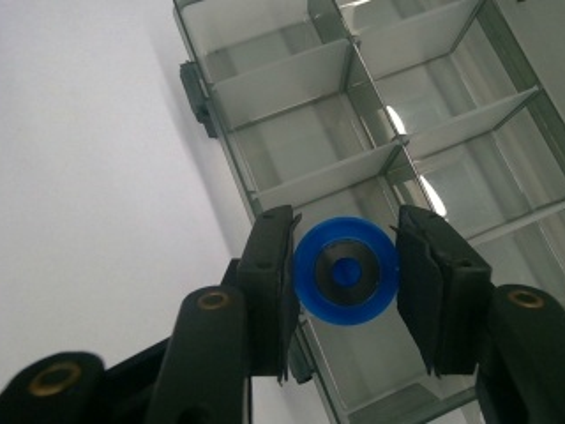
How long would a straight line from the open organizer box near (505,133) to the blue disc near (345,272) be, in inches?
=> 6.1
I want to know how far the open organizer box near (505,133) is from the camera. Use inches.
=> 7.4
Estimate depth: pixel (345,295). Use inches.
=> 3.4
